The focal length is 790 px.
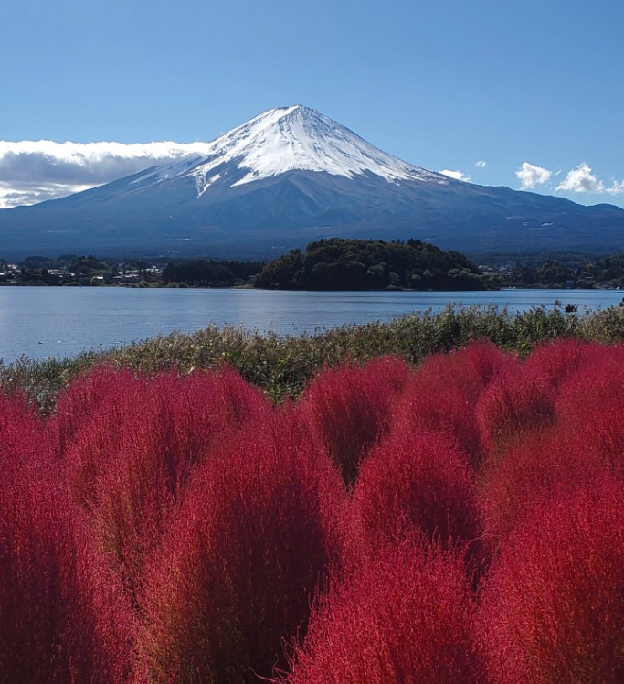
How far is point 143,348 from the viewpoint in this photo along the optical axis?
57.7 feet

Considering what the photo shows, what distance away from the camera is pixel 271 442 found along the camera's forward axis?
5.45 meters

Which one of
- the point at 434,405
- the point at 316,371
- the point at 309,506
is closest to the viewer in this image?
the point at 309,506

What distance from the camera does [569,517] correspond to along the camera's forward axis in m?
4.14

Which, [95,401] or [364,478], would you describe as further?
[95,401]

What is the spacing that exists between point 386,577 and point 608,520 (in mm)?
1291

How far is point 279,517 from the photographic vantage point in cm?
477

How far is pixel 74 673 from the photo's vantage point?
3.48 meters

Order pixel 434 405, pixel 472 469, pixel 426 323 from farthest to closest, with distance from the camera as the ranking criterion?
pixel 426 323 > pixel 434 405 > pixel 472 469

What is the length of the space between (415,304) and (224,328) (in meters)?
39.6

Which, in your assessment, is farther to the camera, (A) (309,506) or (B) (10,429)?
(B) (10,429)

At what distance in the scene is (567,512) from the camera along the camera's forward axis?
4.21 meters

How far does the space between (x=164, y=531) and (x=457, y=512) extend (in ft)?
7.01

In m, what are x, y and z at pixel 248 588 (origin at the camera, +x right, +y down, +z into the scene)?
(-0.36, 1.40, 4.46)

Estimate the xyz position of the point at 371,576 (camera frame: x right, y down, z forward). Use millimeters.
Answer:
(270, 1067, 3579)

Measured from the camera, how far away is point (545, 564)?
12.9 feet

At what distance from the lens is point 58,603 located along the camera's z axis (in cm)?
377

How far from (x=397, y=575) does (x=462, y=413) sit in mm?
5756

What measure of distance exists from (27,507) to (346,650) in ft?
6.44

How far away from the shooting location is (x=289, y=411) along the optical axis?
304 inches

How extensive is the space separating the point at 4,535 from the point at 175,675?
1.24 m

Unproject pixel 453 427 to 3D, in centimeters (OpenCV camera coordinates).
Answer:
(155, 93, 861)

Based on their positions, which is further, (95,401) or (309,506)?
(95,401)
